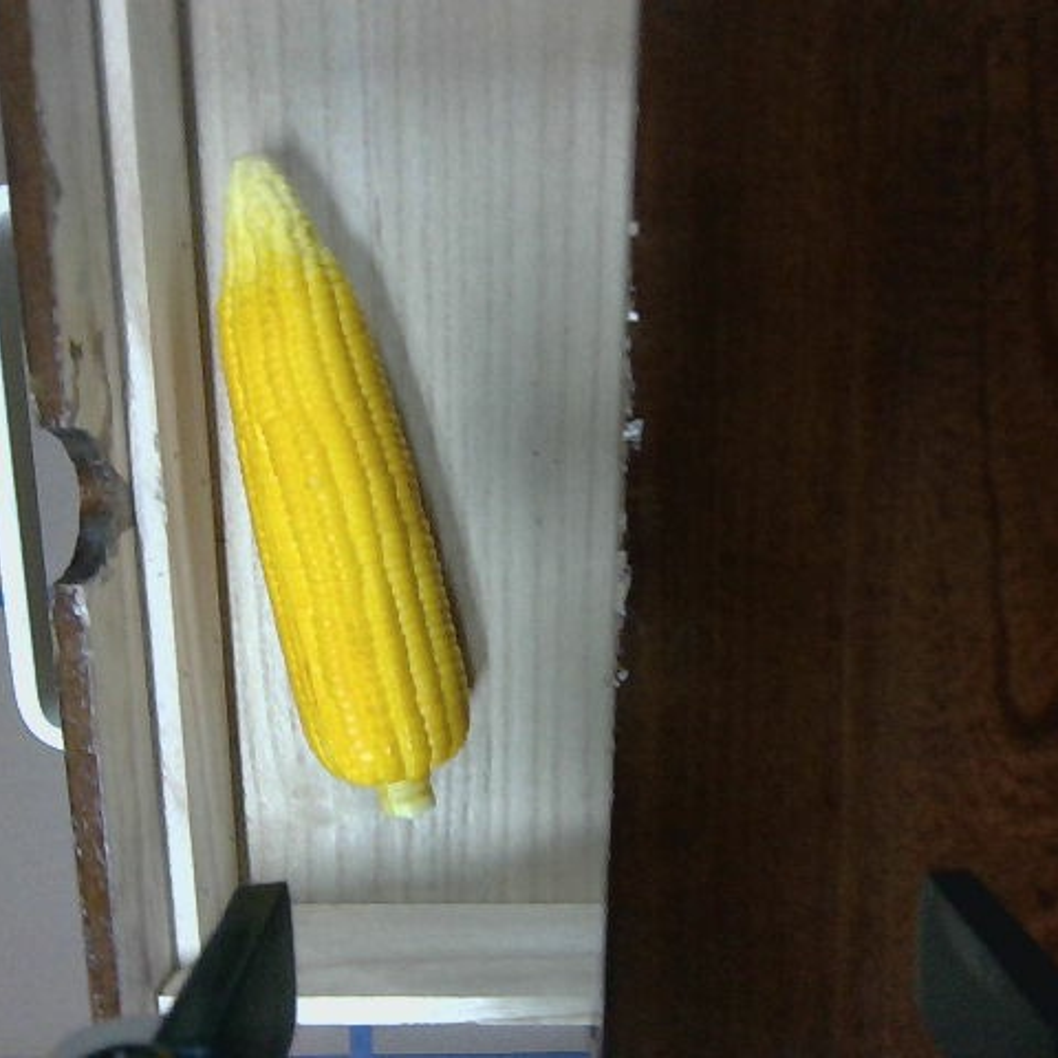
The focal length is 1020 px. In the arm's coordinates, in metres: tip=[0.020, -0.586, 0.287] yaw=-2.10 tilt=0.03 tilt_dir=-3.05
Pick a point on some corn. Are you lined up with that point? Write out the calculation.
Corn: pixel (347, 549)
Where the gripper would land: (551, 649)
Gap right in the picture ≈ -0.057 m
Gap up in the picture ≈ 0.036 m
Picture right, in the arm's axes = (cos(yaw), sin(yaw)) = (cos(-2.10), sin(-2.10)) = (-0.505, -0.863)
Picture up, in the arm's axes = (-sin(yaw), cos(yaw)) = (0.863, -0.505)
Move = gap right × picture right + gap up × picture up = -0.057 × (-0.505, -0.863) + 0.036 × (0.863, -0.505) = (0.060, 0.031) m
New position = tip + move = (0.020, -0.586) + (0.060, 0.031) = (0.080, -0.555) m
Distance to move = √(0.060² + 0.031²) = 0.068 m
Lined up (within 0.02 m)? 0.068 ≥ 0.02, so no
